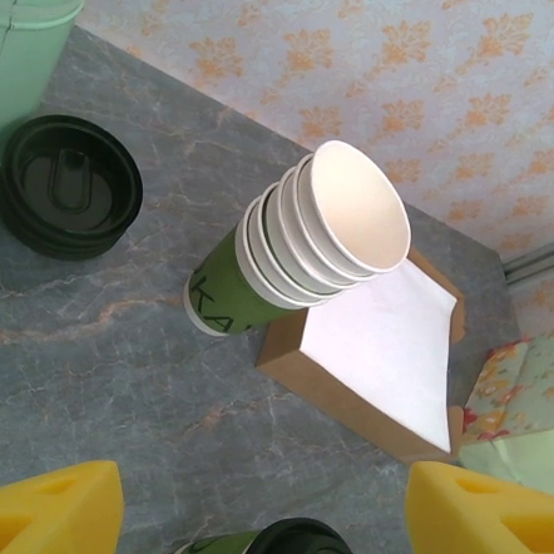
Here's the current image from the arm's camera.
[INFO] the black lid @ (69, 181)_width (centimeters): 8.9
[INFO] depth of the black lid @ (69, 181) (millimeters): 336
